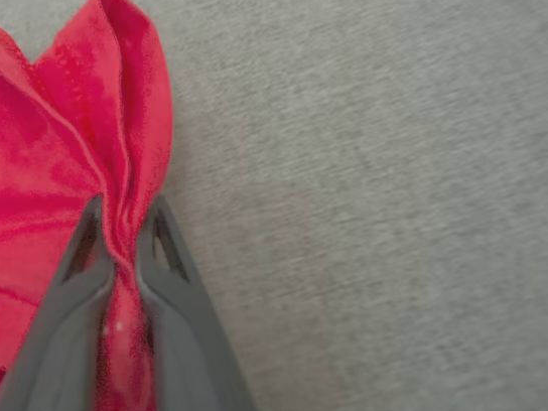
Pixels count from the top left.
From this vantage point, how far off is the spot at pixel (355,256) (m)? 0.116
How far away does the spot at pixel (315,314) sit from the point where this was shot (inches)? 4.3
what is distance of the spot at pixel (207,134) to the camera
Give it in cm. 12.9
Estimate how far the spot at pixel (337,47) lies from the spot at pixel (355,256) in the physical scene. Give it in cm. 6.0
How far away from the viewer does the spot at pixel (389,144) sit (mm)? 128
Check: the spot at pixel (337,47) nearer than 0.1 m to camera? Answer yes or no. No.
